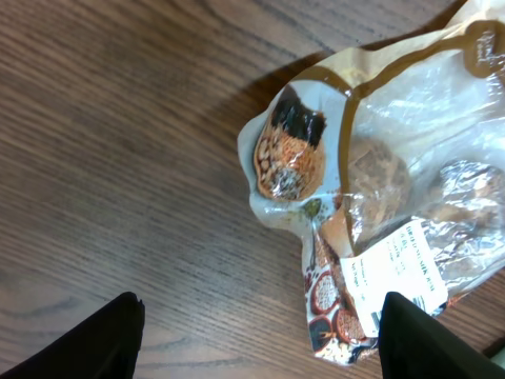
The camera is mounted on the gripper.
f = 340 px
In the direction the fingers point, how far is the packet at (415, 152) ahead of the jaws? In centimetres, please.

Around 6.3 cm to go.

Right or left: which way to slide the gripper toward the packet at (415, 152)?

For the packet at (415, 152), it's right.

